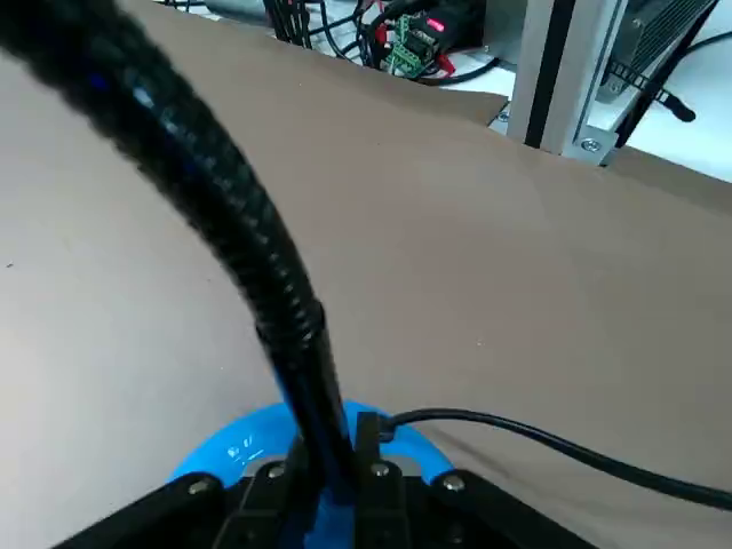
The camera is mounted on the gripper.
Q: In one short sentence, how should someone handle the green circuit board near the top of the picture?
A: Switch off the power first and hold it gently by its edges.
Q: Does the black gooseneck seen at [229, 229] lie beyond 10 cm of the camera? Yes or no?
A: no
Q: how far away is the black gooseneck seen at [229, 229] from the spot at pixel [437, 30]
(Unit: cm) Roughly is fine.
A: Somewhere around 38 cm.
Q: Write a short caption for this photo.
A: Gripper above a brown surface near electronics
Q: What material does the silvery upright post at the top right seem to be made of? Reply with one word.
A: Metal
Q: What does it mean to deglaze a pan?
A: Loosening browned bits with liquid
Q: How far does the camera sit from the spot at pixel [41, 160], in cm? Roughly is fine.
A: Looks like 34 cm.
